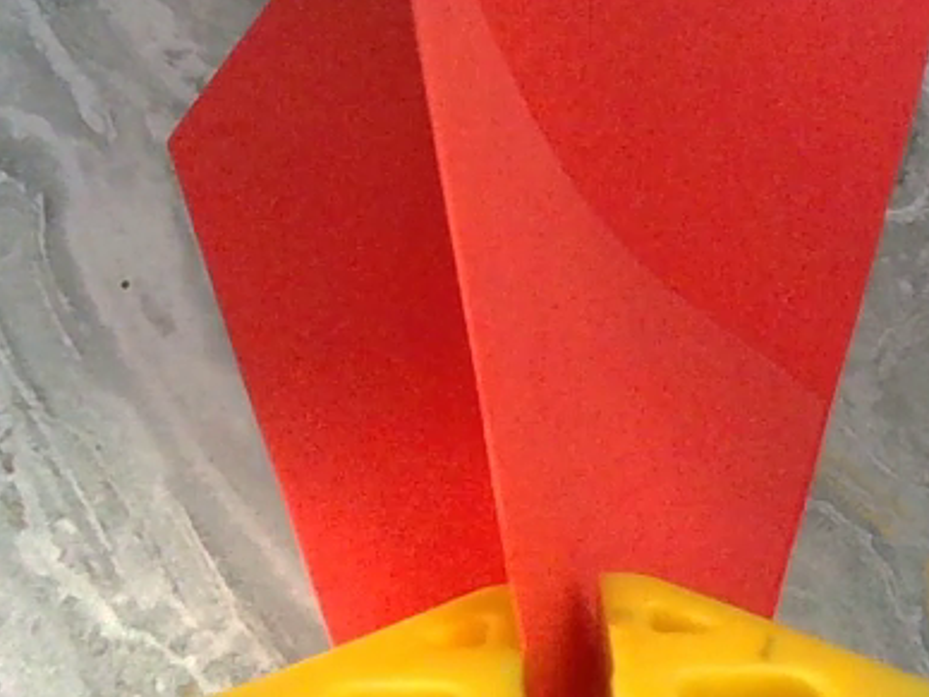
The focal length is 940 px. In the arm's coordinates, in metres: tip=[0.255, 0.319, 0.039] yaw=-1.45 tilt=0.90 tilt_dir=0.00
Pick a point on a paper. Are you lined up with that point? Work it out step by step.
Paper: pixel (630, 128)
Where the gripper would land if lowered straight down: (571, 625)
Offset right in the picture ~ 0.011 m
Offset up in the picture ~ 0.065 m
Picture right, in the arm's axes = (cos(yaw), sin(yaw)) = (cos(-1.45), sin(-1.45)) = (0.121, -0.993)
Picture up, in the arm's axes = (-sin(yaw), cos(yaw)) = (0.993, 0.121)
Move = offset right * picture right + offset up * picture up = 0.011 * (0.121, -0.993) + 0.065 * (0.993, 0.121) = (0.066, -0.003) m
New position = tip + move = (0.255, 0.319) + (0.066, -0.003) = (0.321, 0.316) m
Distance to move = sqrt(0.066**2 + (-0.003)**2) = 0.066 m
Lined up (within 0.02 m)? 0.066 >= 0.02, so no
